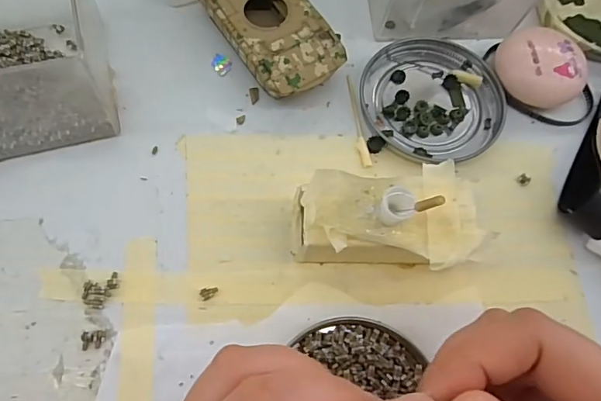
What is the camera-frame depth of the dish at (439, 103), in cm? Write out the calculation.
Edge pixels: (359, 102), (506, 102)
True span parallel to the image plane ~ 8.4 cm
Apparent span = 506 - 359 = 147 px
Focal length ~ 480 px
Distance from the camera = focal length * true span / apparent span = 480 * 8.4 / 147 = 27.4 cm
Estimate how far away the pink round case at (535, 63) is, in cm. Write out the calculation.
Edge pixels: (493, 67), (587, 67)
True span parallel to the image plane ~ 5.3 cm
Apparent span = 587 - 493 = 94 px
Distance from the camera = focal length * true span / apparent span = 480 * 5.3 / 94 = 27.1 cm
